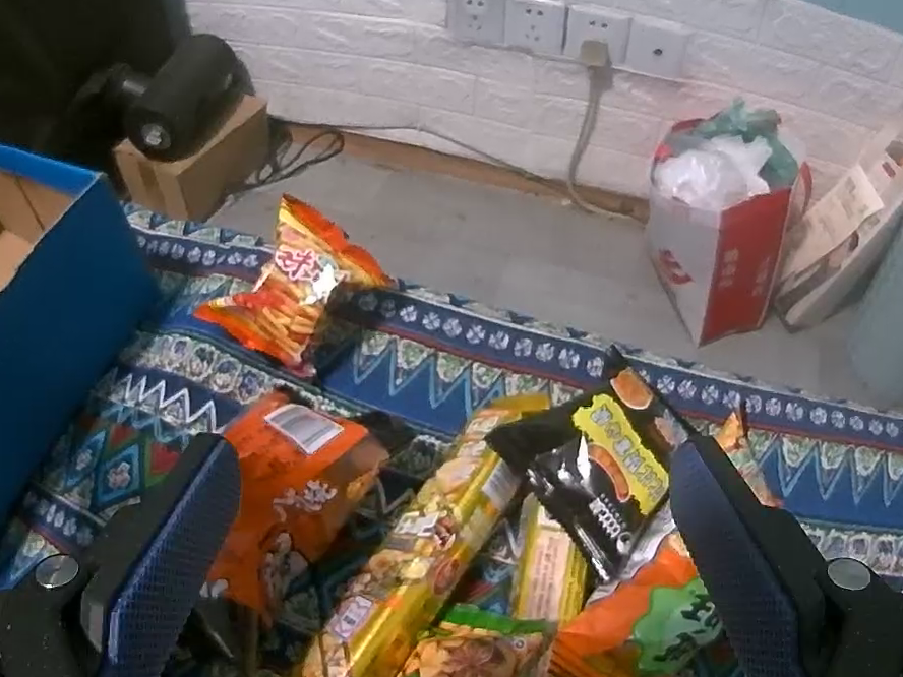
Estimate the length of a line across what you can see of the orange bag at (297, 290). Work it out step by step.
Real size: about 8.5 cm
Edges: (253, 348), (343, 232)
Size in pixels = sqrt((343 - 253)^2 + (348 - 232)^2) = 147 px
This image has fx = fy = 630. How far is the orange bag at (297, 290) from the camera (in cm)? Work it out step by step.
Depth = focal length * real size / size in pixels = 630 * 8.5 / 147 = 36.4 cm
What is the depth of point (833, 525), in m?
0.299
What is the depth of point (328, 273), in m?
0.341
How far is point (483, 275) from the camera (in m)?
0.917
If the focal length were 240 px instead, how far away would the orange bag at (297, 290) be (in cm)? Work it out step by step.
Depth = focal length * real size / size in pixels = 240 * 8.5 / 147 = 13.9 cm
